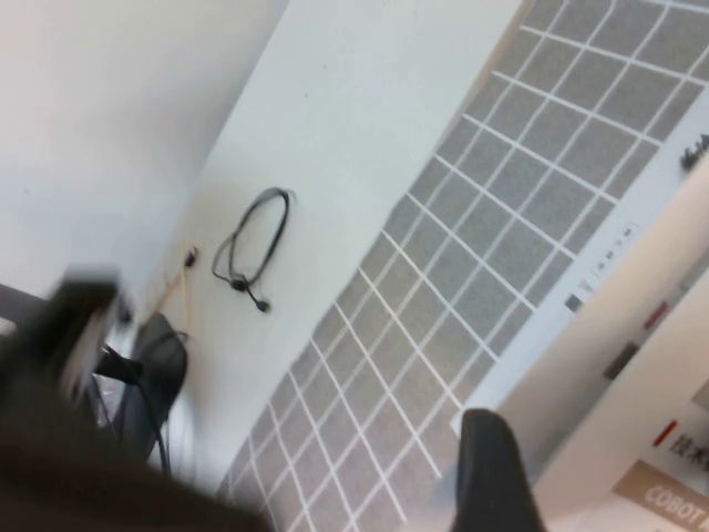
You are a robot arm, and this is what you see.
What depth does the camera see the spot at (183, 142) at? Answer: That's 136.4 cm.
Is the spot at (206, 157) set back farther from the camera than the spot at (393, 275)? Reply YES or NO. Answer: YES
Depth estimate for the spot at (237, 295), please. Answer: 81.9 cm or so.
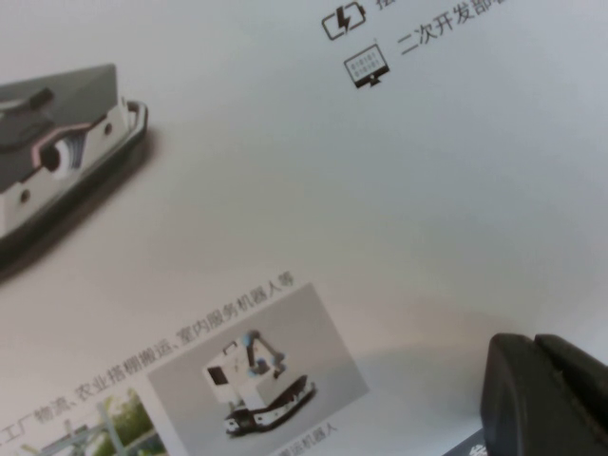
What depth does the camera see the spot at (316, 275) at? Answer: That's 12.1 cm.
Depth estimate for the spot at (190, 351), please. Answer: 11.8 cm or so.
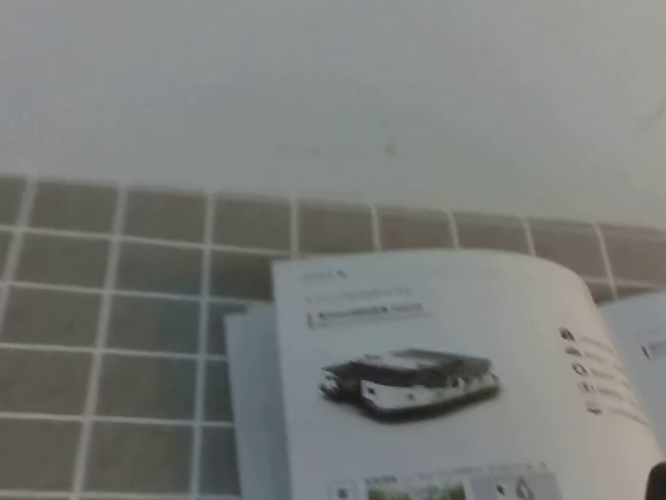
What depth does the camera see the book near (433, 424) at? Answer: That's 43.3 cm.
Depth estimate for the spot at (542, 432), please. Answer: 44.1 cm or so.
